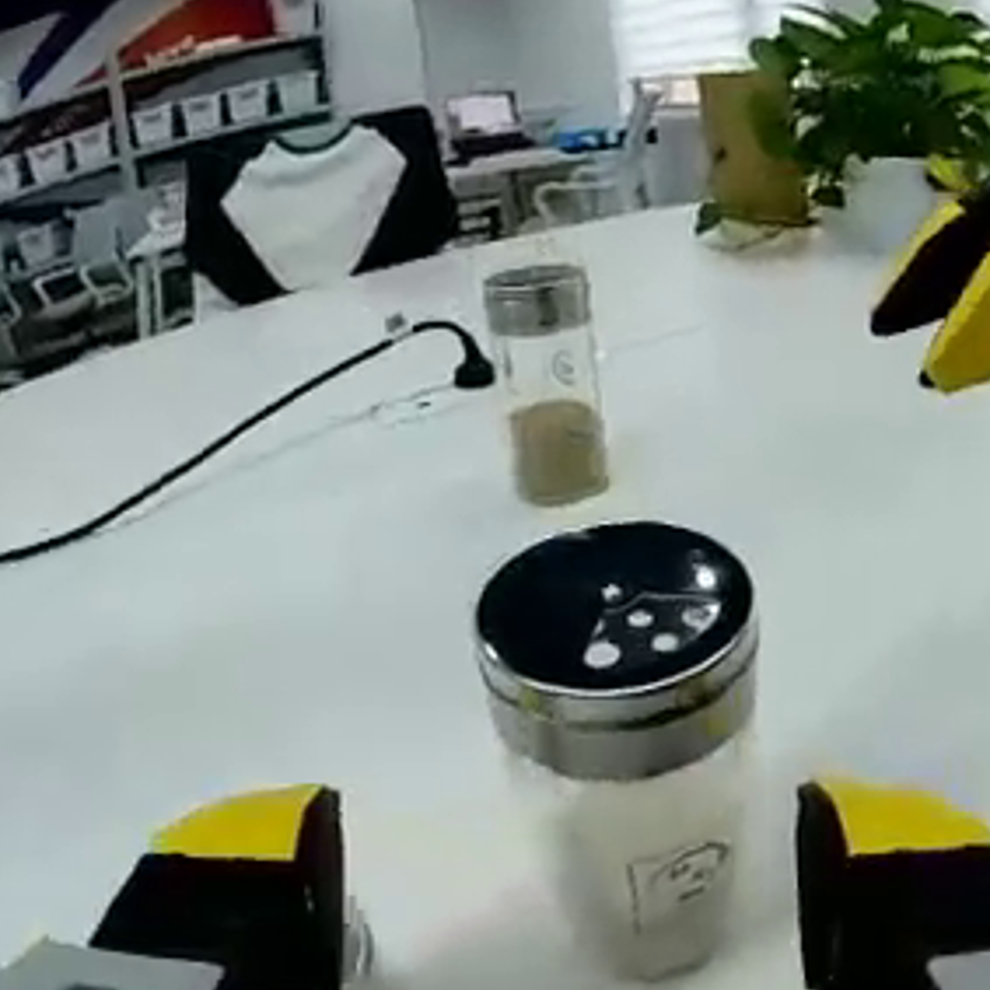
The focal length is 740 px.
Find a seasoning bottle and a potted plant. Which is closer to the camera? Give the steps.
Seasoning bottle: pixel (533, 302), depth ~ 35.3 cm
Potted plant: pixel (890, 110), depth ~ 78.5 cm
Depths: 35.3 < 78.5
Closer to the camera: seasoning bottle
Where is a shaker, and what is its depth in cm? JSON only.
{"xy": [610, 631], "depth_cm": 12.7}
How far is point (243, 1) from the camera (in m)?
3.830
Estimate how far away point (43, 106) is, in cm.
338.1
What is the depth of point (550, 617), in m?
0.132
